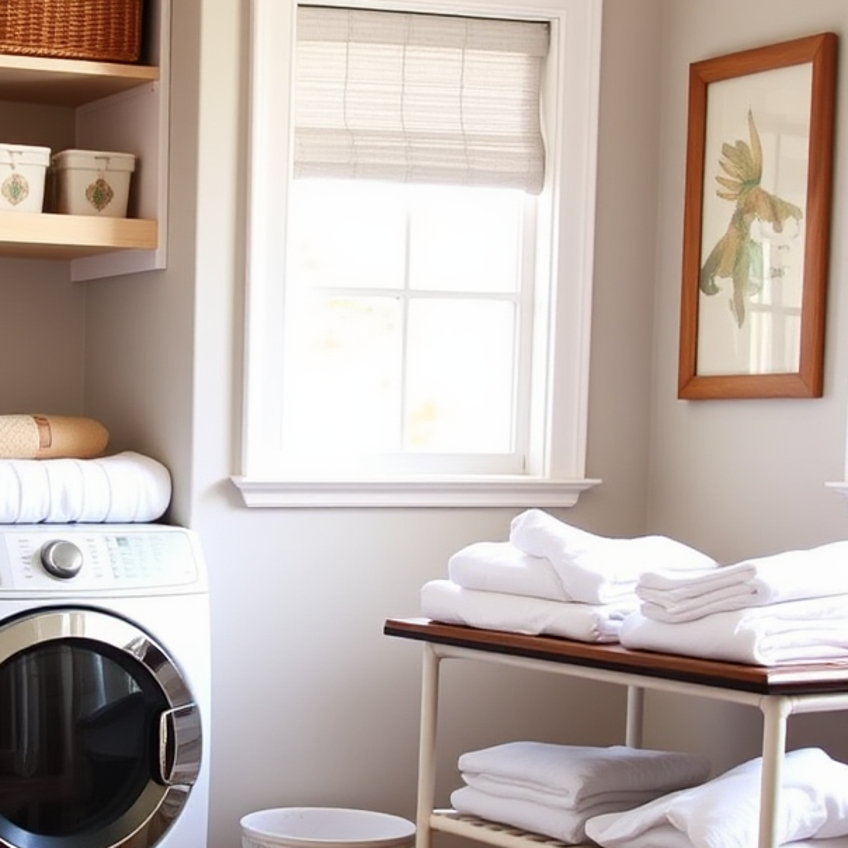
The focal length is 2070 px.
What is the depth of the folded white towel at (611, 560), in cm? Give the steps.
Endpoints: (512, 524), (714, 568)
True span ≈ 30.8 cm
Apparent span = √((714 − 512)² + (568 − 524)²) = 207 px
Depth = focal length × true span / apparent span = 2070 × 30.8 / 207 = 308.0 cm
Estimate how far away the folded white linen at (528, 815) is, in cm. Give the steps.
Endpoints: (450, 799), (584, 831)
True span ≈ 21.4 cm
Apparent span = √((584 − 450)² + (831 − 799)²) = 138 px
Depth = focal length × true span / apparent span = 2070 × 21.4 / 138 = 321.0 cm
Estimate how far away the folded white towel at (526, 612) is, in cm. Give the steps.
Endpoints: (419, 597), (620, 631)
True span ≈ 31.0 cm
Apparent span = √((620 − 419)² + (631 − 597)²) = 204 px
Depth = focal length × true span / apparent span = 2070 × 31.0 / 204 = 314.6 cm
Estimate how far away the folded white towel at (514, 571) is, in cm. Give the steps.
Endpoints: (447, 568), (562, 583)
True span ≈ 17.9 cm
Apparent span = √((562 − 447)² + (583 − 568)²) = 116 px
Depth = focal length × true span / apparent span = 2070 × 17.9 / 116 = 319.4 cm
